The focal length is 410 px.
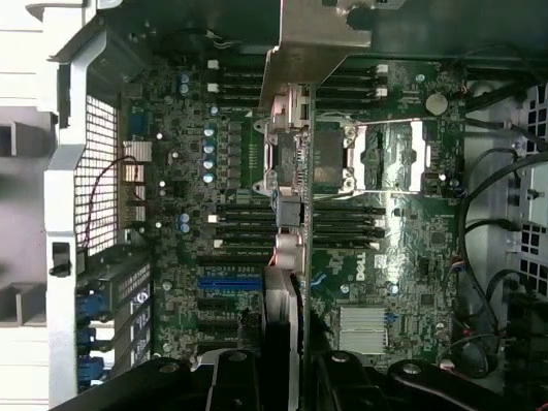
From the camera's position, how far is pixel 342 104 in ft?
1.210

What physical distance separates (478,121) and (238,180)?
0.765 ft

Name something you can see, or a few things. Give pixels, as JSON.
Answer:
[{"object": "gpu", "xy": [286, 210]}]

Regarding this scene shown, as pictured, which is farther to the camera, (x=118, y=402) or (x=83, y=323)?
(x=83, y=323)

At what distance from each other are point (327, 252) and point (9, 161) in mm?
314

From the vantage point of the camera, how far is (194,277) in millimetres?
376

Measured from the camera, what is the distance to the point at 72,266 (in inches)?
8.77

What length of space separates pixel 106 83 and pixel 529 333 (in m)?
0.369

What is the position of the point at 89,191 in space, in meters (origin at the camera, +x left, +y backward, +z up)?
(0.127, -0.275, 0.010)

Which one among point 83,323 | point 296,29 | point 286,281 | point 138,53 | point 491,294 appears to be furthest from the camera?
point 491,294

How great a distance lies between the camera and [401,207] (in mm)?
380

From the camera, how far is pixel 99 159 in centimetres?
29.3

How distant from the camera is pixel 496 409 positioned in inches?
3.36

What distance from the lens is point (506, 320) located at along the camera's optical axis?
36.6cm

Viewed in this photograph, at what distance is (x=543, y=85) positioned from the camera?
36.8 centimetres

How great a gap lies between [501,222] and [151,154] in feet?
1.083

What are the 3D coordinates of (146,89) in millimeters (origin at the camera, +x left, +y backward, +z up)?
(116, -362, 105)

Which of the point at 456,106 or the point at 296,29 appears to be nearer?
the point at 296,29
